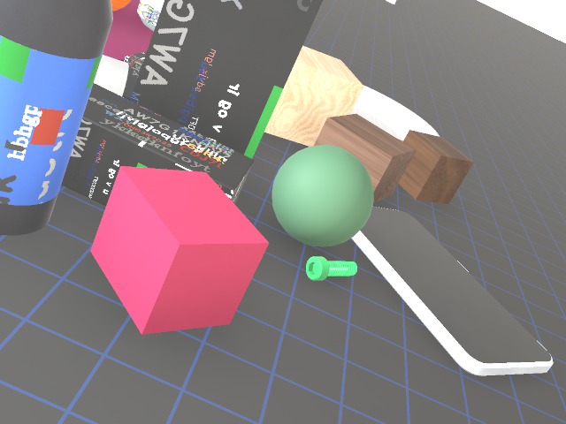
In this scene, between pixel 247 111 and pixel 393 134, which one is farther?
pixel 393 134

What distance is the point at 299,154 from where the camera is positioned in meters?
0.36

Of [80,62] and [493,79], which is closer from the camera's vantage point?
[80,62]

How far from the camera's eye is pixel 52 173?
274mm

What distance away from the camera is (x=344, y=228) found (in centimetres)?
35.6

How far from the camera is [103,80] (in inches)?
15.77

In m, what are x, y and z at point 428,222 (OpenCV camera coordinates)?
(0.107, 0.007, 0.495)

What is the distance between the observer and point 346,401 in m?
0.28

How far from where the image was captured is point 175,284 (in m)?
0.25

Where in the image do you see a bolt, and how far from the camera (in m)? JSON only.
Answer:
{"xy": [325, 268], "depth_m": 0.344}

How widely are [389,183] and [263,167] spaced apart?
9.6 centimetres

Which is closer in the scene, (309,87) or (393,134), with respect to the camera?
(309,87)

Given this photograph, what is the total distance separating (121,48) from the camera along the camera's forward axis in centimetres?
52.3

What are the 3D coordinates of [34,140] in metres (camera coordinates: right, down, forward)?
(-0.095, -0.028, 0.257)

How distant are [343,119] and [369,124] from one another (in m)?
0.03

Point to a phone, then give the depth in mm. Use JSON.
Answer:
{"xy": [448, 298], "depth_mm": 380}

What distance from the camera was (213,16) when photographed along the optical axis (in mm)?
337

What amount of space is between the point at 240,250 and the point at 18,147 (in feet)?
0.31

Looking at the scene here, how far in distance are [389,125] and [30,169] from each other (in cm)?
46.1
